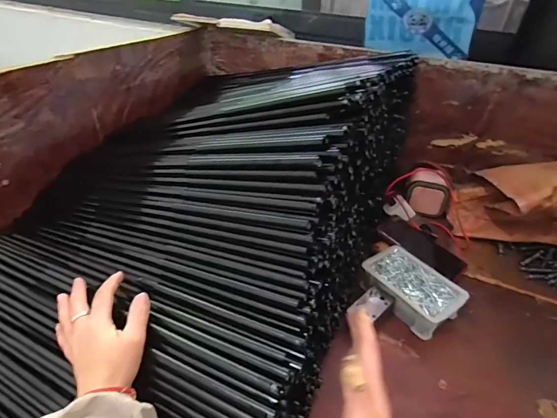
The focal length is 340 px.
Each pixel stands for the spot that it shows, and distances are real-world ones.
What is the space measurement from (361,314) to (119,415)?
241 millimetres

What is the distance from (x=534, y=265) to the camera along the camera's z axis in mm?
645

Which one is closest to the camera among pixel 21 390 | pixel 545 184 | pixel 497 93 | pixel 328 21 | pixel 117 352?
pixel 117 352

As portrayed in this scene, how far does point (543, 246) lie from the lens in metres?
0.680

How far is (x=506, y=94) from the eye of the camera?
2.193ft

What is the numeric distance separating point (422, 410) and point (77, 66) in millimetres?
771

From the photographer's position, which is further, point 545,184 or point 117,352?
point 545,184

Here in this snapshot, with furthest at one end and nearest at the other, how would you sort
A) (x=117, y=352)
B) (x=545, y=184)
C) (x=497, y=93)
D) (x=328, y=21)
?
(x=328, y=21) → (x=497, y=93) → (x=545, y=184) → (x=117, y=352)

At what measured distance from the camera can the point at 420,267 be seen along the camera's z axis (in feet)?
1.932

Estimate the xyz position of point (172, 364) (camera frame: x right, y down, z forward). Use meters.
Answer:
(-0.112, 0.164, 0.363)

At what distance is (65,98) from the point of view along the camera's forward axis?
0.617m

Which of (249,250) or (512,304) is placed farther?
(512,304)

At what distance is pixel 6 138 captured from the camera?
56.9 cm

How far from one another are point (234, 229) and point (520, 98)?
615 millimetres

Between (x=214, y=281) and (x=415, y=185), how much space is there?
0.525m

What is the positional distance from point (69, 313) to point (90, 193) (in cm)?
24.6

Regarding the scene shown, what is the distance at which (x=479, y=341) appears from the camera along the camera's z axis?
1.783ft

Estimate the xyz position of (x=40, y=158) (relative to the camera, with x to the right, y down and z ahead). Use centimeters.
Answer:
(-42.9, -9.0, 62.1)

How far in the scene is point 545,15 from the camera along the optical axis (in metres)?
0.643

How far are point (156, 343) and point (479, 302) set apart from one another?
1.728 ft

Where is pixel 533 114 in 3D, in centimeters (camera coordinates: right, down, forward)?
(49.7, -18.5, 67.1)

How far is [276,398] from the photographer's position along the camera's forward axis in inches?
12.47

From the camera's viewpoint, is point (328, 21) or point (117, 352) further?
point (328, 21)
